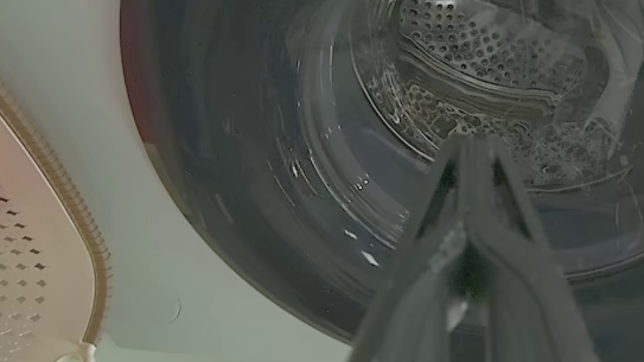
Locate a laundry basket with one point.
[13, 237]
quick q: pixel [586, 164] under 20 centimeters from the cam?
no
